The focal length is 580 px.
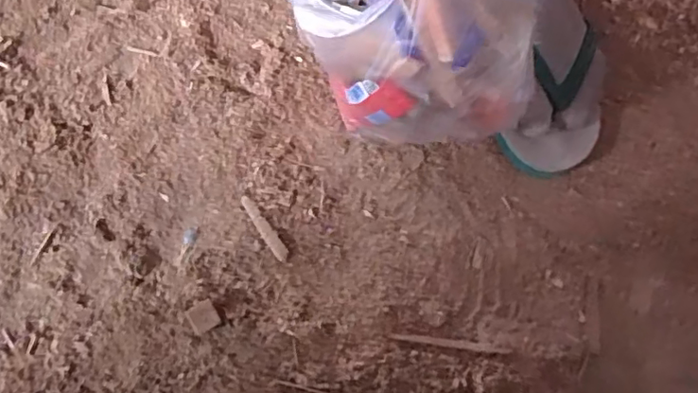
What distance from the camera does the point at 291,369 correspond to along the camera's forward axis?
1.644ft

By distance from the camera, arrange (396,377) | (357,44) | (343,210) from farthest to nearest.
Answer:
(343,210) > (396,377) > (357,44)

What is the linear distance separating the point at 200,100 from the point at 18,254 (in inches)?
8.54

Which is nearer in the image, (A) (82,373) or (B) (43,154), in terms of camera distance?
(A) (82,373)

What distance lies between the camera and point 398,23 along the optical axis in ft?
1.34

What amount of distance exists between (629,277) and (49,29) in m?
0.62

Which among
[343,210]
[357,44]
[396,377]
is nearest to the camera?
[357,44]

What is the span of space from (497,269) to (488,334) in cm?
6.2

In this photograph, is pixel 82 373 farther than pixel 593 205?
No

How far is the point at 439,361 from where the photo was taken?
0.51m

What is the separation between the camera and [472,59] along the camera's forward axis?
17.09 inches

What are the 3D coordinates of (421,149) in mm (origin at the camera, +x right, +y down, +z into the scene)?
(69, -47, 568)

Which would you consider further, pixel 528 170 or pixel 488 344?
pixel 528 170

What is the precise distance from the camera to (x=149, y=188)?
1.750 feet

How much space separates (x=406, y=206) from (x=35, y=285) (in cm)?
34.2

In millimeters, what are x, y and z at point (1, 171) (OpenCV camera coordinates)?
(-326, -23, 522)

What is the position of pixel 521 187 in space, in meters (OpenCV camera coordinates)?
(0.166, -0.011, 0.575)

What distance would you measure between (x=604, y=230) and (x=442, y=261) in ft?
0.53

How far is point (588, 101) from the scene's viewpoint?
0.57 meters

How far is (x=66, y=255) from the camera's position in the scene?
512 mm

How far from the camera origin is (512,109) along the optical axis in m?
0.47

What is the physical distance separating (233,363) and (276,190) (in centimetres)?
15.7

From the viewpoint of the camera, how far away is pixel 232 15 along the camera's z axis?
0.61 metres
